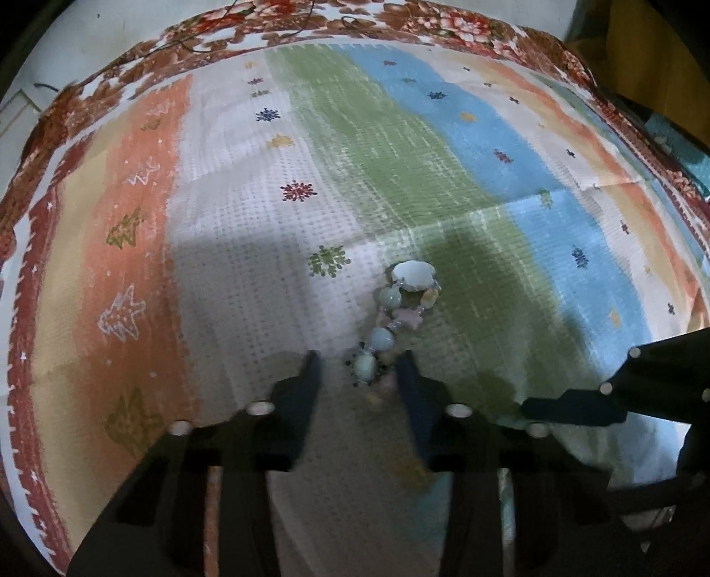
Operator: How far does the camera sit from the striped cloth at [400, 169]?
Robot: 182 millimetres
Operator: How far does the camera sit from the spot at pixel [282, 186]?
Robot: 165 millimetres
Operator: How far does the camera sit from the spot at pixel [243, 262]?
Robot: 139 millimetres
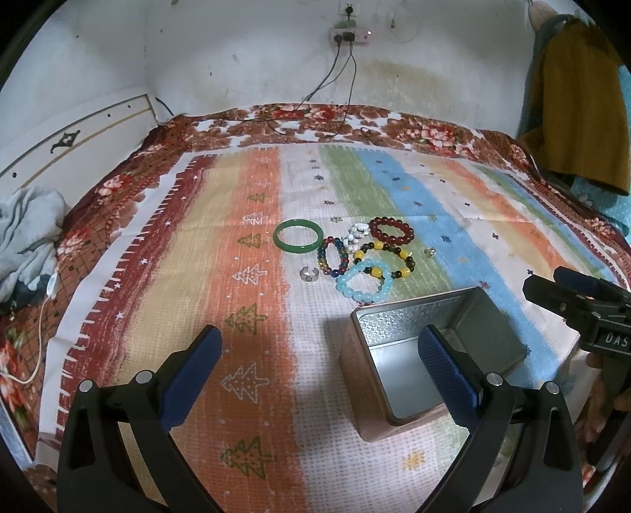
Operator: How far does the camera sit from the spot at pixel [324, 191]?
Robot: 479 millimetres
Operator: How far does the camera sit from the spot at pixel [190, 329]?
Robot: 222 millimetres
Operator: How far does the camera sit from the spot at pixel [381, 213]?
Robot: 429 millimetres
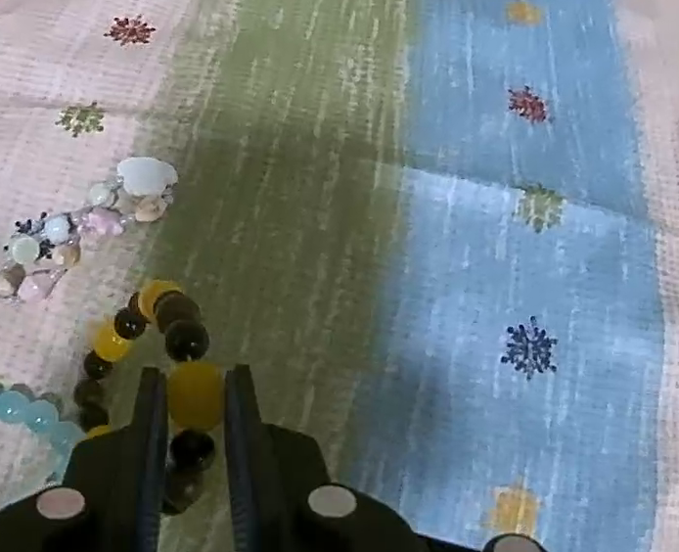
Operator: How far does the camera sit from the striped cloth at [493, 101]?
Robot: 262 millimetres
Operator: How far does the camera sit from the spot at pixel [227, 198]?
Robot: 224 millimetres
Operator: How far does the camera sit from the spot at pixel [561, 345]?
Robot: 216 millimetres
